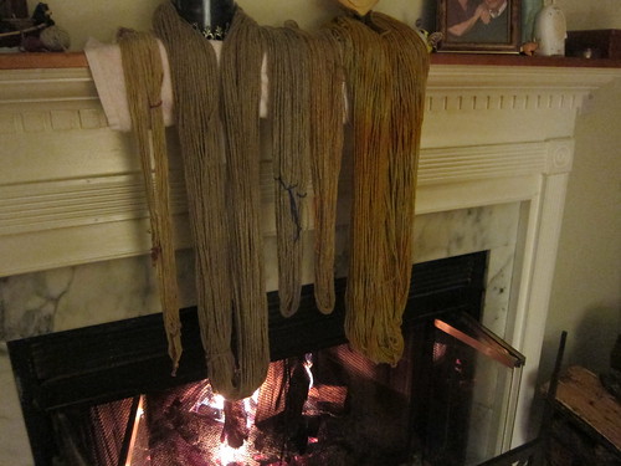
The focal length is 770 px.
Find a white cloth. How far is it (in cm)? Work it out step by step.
Pixel: (117, 83)
Opposite edges: (93, 80), (267, 93)
Apparent span = sqrt((267 - 93)**2 + (93 - 80)**2) = 174 px
Actual span ~ 28.3 cm
Depth = focal length * actual span / apparent span = 770 * 28.3 / 174 = 125.2 cm
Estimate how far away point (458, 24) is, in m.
1.559
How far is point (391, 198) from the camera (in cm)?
149.0
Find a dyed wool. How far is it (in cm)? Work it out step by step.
Pixel: (383, 177)
Opposite edges: (378, 360), (385, 15)
Apparent span = sqrt((385 - 378)**2 + (360 - 15)**2) = 345 px
Actual span ~ 65.7 cm
Depth = focal length * actual span / apparent span = 770 * 65.7 / 345 = 146.6 cm
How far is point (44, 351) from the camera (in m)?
1.441
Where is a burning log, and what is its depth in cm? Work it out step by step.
Pixel: (235, 424)
Opposite edges: (234, 447), (236, 400)
Apparent span = sqrt((236 - 234)**2 + (447 - 400)**2) = 47 px
Actual span ~ 11.8 cm
Depth = focal length * actual span / apparent span = 770 * 11.8 / 47 = 193.3 cm
